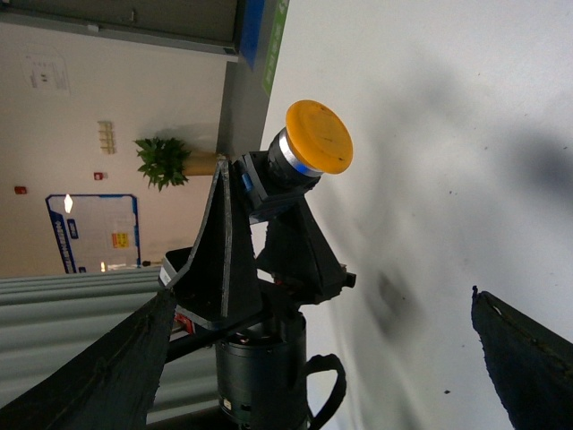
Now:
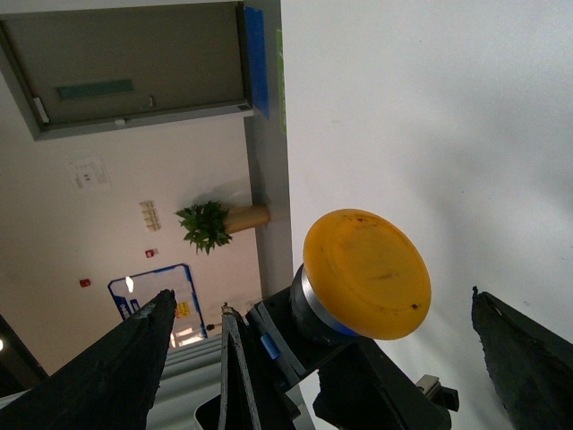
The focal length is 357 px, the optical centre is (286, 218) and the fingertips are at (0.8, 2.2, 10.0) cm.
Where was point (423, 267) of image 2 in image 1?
[350, 145]
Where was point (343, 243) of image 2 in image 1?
[310, 115]
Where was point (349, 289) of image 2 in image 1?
[307, 137]
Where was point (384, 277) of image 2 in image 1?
[328, 139]
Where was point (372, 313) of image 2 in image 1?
[317, 151]
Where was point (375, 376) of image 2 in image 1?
[305, 230]
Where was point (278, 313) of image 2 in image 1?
[257, 163]
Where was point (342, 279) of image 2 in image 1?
[305, 130]
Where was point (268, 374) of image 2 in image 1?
[241, 199]
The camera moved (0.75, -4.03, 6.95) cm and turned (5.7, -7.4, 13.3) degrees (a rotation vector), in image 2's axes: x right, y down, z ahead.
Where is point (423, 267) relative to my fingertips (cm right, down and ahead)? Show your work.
Same point in image 1: (350, 145)
Lens distortion: small
With the camera's turn undone = (350, 145) rotated by (-5.7, 7.4, -13.3) degrees = (382, 161)
Parallax in y = 161 - 267 = -106 px
Pixels from centre = 161 - 218 = -57 px
Depth = (focal length × move down - pixels from centre × move ahead) / parallax = (357 × (-4.03) - (-57) × 6.95) / (-106) = (-1438.71 - (-396.15)) / (-106) = -1042.56 / (-106) = 9.8 cm
Right of the camera = (x - centre x) × depth / focal length = (423 - 286) × 9.8 / 357 = 3.8 cm
Down from the camera = (y - centre y) × depth / focal length = (267 - 218) × 9.8 / 357 = 1.3 cm
Offset = (right, down, depth) - fingertips = (3.8, 1.3, 9.8) - (0.8, 2.2, 10.0) = (3.0, -0.9, -0.2) cm
Between the fingers? maybe
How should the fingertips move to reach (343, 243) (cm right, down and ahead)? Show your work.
Same point in image 1: (310, 115)
Lens distortion: small
With the camera's turn undone = (310, 115) rotated by (-5.7, 7.4, -13.3) degrees = (335, 143)
Parallax in y = 143 - 243 = -100 px
Pixels from centre = 143 - 218 = -75 px
Depth = (focal length × move down - pixels from centre × move ahead) / parallax = (357 × (-4.03) - (-75) × 6.95) / (-100) = (-1438.71 - (-521.25)) / (-100) = -917.46 / (-100) = 9.2 cm
Right of the camera = (x - centre x) × depth / focal length = (343 - 286) × 9.2 / 357 = 1.5 cm
Down from the camera = (y - centre y) × depth / focal length = (243 - 218) × 9.2 / 357 = 0.6 cm
Offset = (right, down, depth) - fingertips = (1.5, 0.6, 9.2) - (0.8, 2.2, 10.0) = (0.7, -1.6, -0.8) cm
Between the fingers? no
